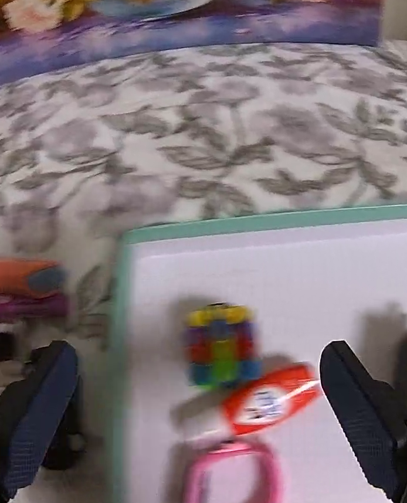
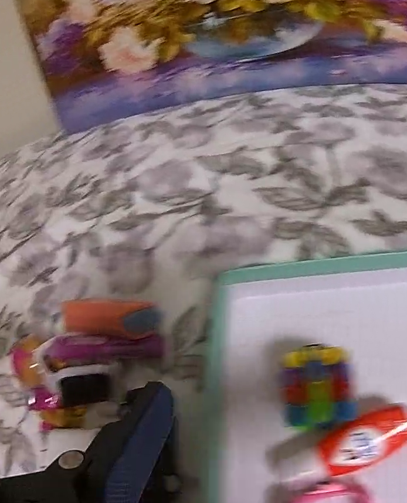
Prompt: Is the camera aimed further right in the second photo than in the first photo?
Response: no

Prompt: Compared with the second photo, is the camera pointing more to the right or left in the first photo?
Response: right

